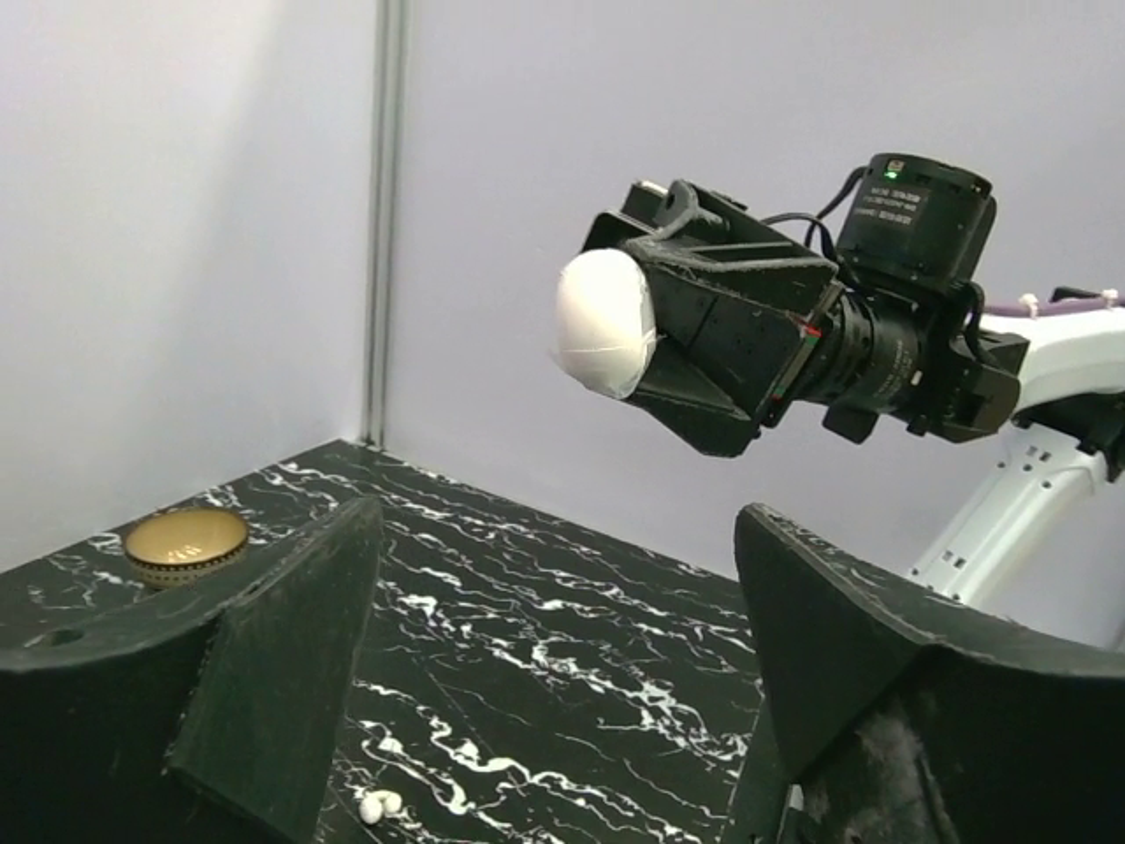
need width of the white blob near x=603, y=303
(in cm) The white blob near x=603, y=303: about 2.8 cm.
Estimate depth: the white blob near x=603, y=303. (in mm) The white blob near x=603, y=303 sits about 185 mm away.
